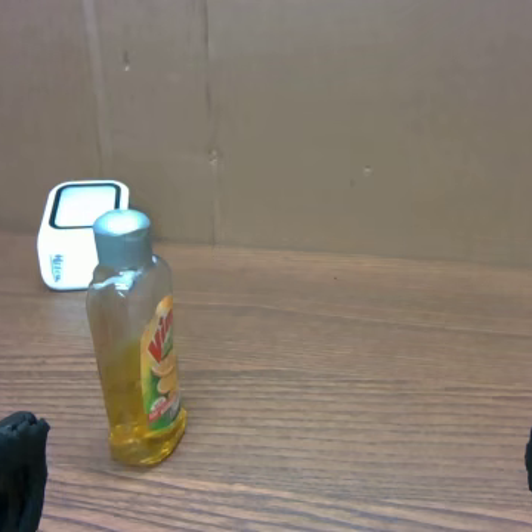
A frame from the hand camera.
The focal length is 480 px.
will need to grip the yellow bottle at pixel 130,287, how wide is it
approximately 4.6 cm

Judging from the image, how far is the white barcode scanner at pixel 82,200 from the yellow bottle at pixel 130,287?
approximately 32.7 cm

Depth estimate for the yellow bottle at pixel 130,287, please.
approximately 27.1 cm

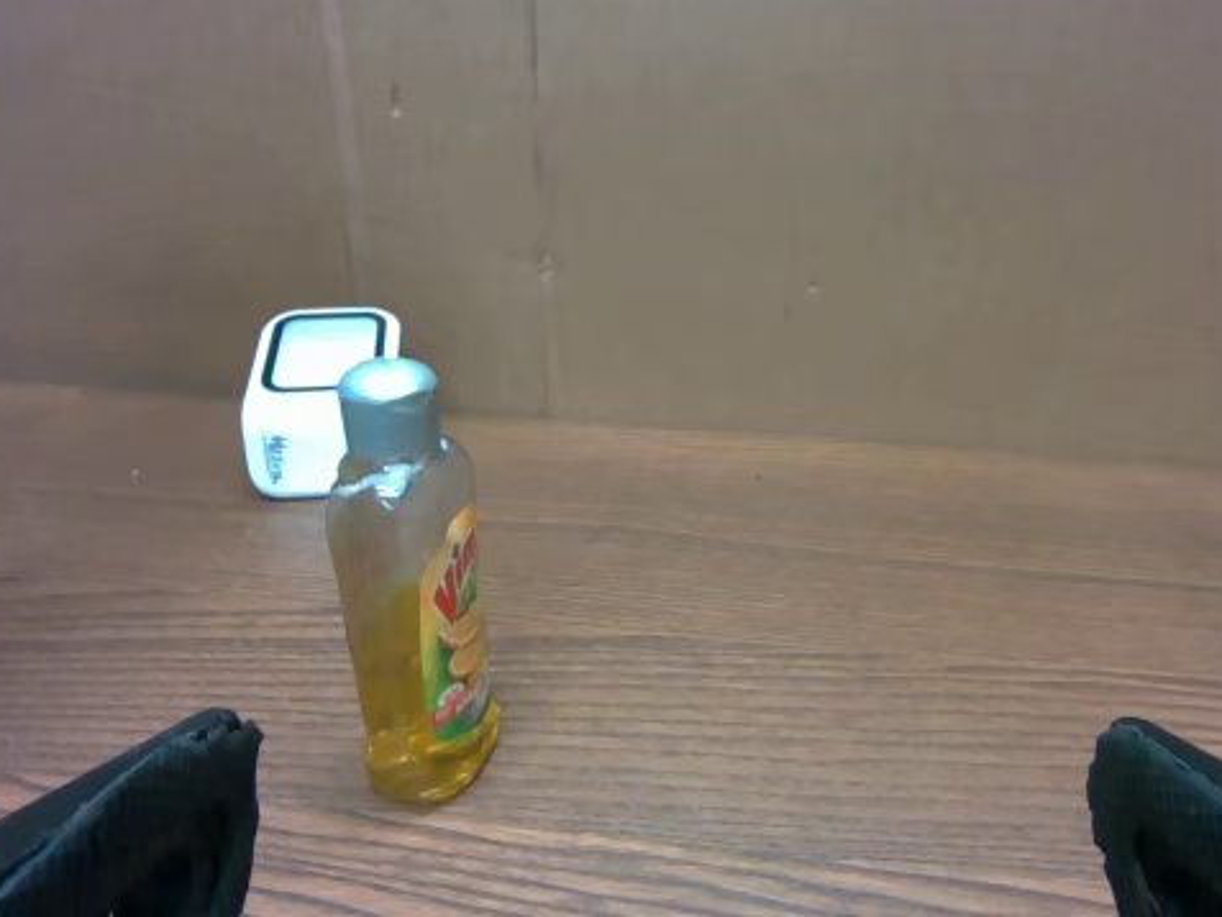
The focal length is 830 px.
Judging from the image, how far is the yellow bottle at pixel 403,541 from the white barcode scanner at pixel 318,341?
approximately 32.7 cm

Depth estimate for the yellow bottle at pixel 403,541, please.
approximately 27.5 cm

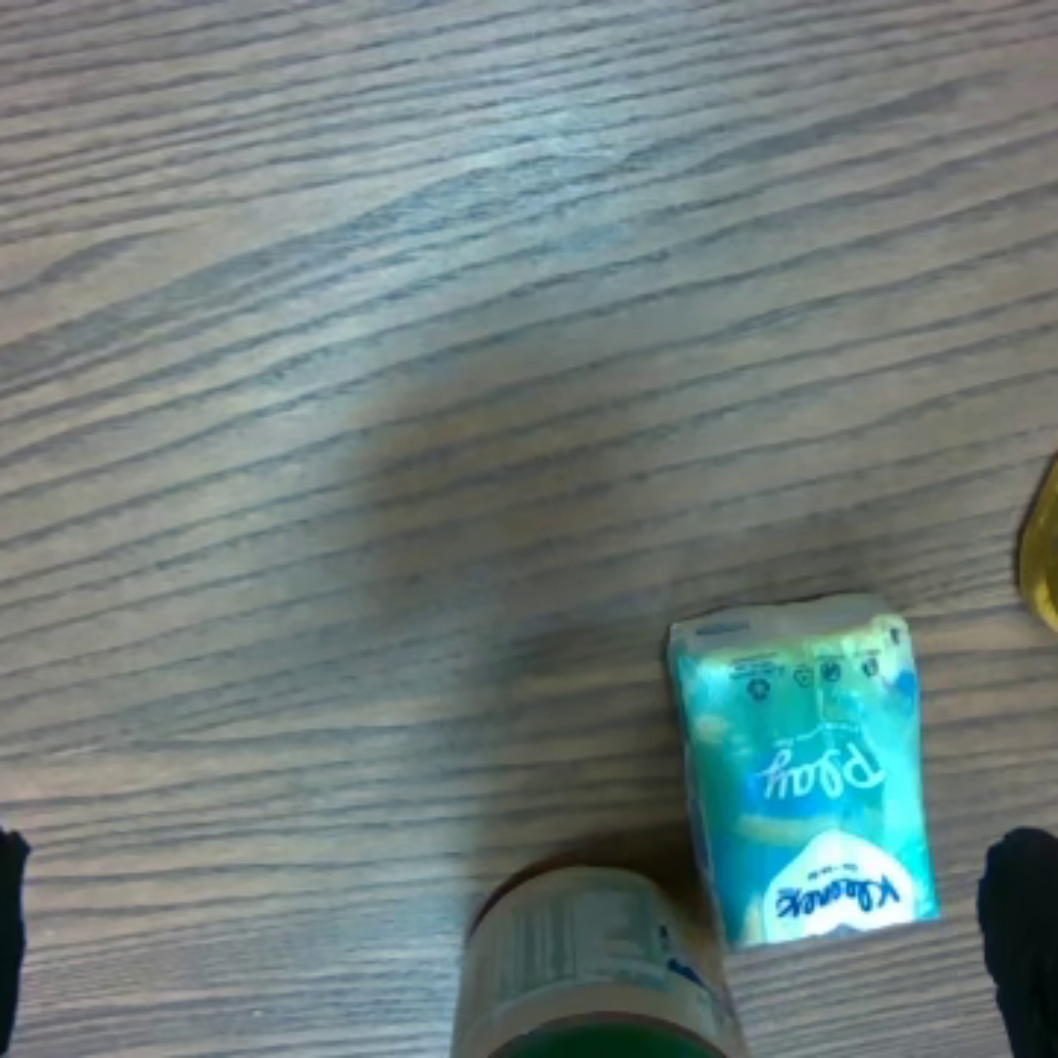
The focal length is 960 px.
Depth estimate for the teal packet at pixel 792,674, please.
approximately 20.4 cm

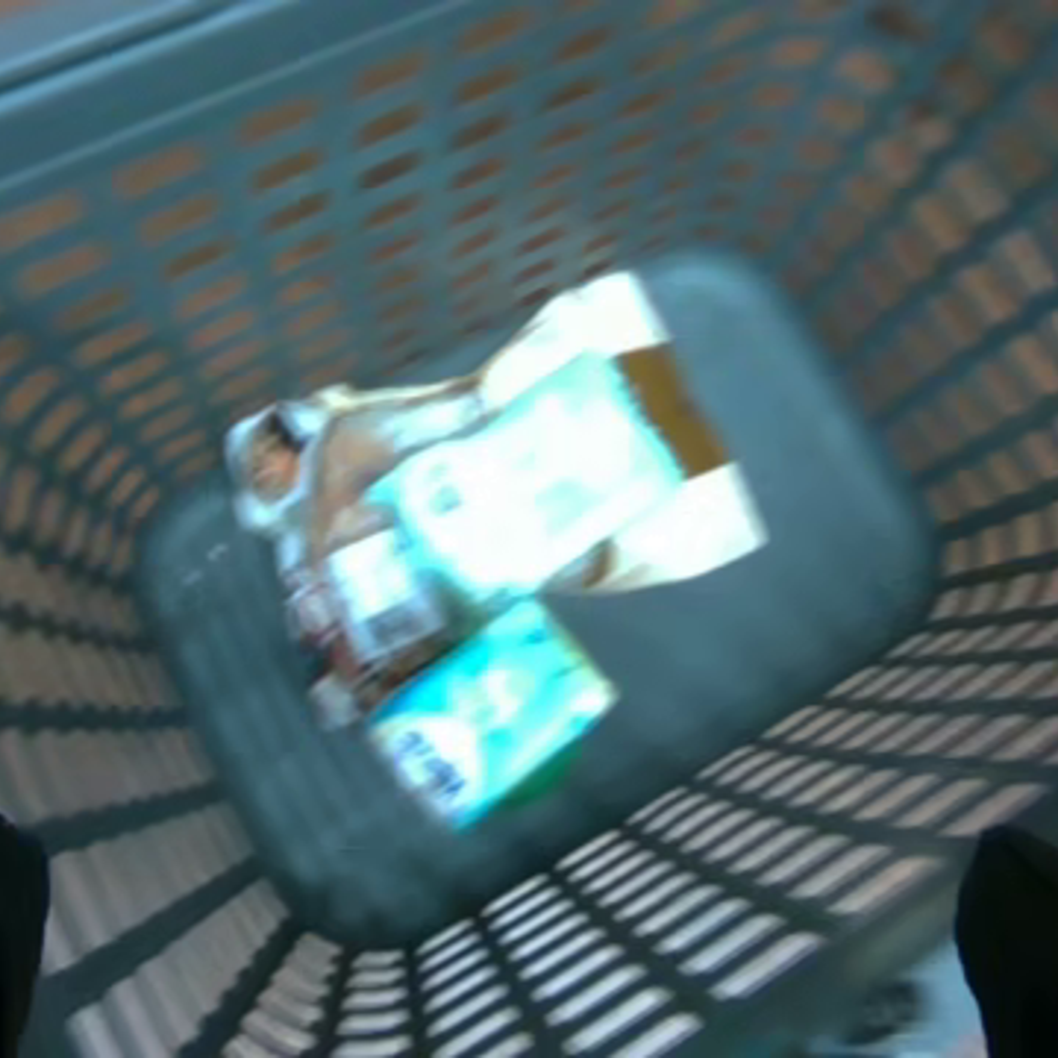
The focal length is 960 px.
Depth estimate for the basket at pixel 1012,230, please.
approximately 36.3 cm

